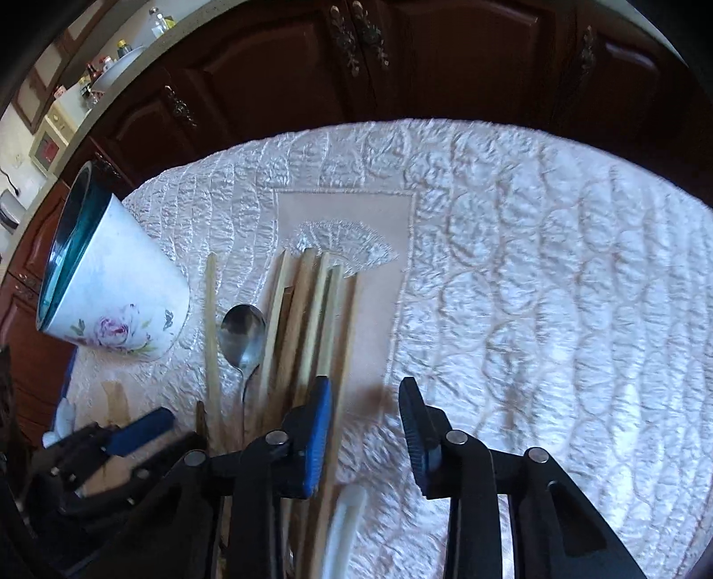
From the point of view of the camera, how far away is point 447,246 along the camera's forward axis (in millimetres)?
148

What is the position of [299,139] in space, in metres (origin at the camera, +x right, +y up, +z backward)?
(-0.043, 0.130, -0.168)

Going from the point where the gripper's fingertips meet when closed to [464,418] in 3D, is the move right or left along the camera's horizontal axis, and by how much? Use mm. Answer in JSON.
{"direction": "right", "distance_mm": 51}

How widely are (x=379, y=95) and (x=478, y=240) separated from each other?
44.9cm

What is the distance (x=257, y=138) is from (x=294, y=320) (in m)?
0.568

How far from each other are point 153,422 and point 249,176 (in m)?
0.192

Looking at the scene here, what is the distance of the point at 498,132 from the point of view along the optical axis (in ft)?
0.415

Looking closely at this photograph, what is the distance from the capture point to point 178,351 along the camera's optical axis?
0.180 metres

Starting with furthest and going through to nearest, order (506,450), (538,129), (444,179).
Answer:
(538,129) → (444,179) → (506,450)

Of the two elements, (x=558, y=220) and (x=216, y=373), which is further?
(x=216, y=373)

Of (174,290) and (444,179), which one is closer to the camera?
(444,179)

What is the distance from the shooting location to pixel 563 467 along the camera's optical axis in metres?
0.095

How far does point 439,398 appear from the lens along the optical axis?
0.128 m

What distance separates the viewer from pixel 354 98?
40.4 centimetres

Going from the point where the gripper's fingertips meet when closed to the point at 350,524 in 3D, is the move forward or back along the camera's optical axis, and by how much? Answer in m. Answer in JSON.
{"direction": "back", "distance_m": 0.019}

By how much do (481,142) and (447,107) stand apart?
1.314ft

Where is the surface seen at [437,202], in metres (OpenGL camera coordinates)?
(0.046, 0.066, -0.145)

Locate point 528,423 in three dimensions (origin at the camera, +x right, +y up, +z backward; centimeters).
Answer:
(8.5, -5.3, -11.1)

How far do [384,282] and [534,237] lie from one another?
0.307 feet

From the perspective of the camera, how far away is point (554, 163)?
11.5 cm

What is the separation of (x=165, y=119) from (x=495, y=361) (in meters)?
0.781

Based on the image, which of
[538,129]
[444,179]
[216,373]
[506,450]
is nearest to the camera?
[506,450]

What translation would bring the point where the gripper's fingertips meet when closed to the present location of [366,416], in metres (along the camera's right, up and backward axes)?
(0.003, -0.014, -0.004)

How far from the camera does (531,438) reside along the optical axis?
107mm

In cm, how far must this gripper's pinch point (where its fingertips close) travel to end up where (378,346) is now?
2.8

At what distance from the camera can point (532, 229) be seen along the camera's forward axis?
0.129 m
